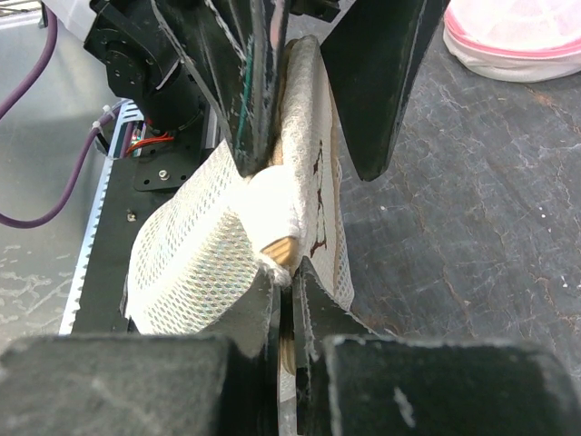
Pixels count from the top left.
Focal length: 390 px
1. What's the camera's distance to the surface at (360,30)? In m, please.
0.167 meters
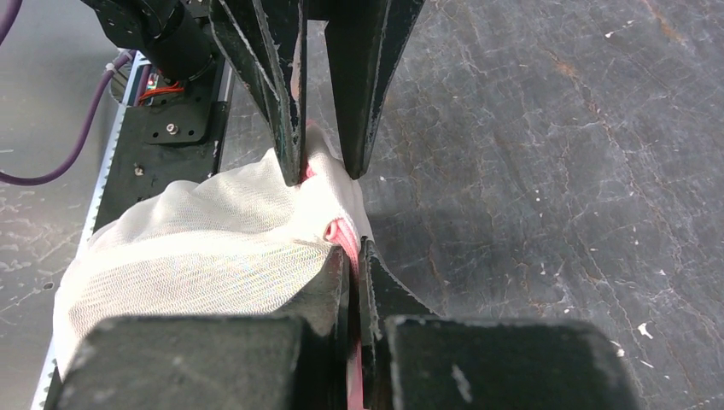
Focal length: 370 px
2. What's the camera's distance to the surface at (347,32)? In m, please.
0.147 meters
